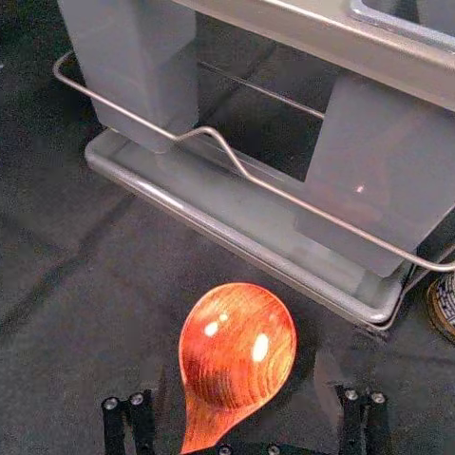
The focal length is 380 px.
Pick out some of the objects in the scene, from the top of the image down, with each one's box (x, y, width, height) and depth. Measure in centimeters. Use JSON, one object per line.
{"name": "gray plastic container", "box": [58, 0, 140, 152], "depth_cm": 17.9}
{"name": "gray plastic tray", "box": [85, 130, 324, 200], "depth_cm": 25.9}

